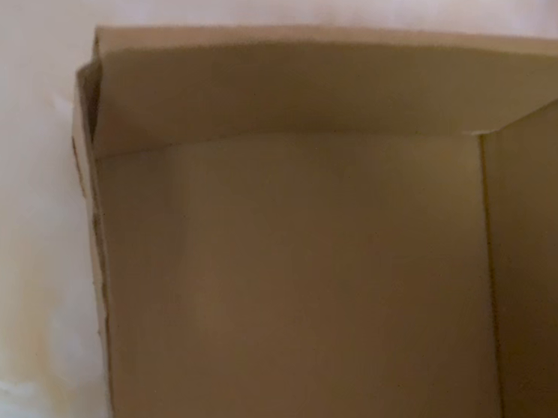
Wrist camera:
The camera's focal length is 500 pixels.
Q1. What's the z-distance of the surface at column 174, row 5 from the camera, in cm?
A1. Somewhere near 16.5 centimeters.

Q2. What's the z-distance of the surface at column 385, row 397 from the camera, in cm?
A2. Somewhere near 18.4 centimeters.

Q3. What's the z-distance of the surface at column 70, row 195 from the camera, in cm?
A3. Somewhere near 14.4 centimeters.

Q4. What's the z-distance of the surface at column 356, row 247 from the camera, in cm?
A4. Somewhere near 18.6 centimeters.

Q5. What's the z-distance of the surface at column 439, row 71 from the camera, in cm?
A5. Somewhere near 15.2 centimeters.

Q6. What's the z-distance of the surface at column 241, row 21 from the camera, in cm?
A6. Somewhere near 17.5 centimeters.

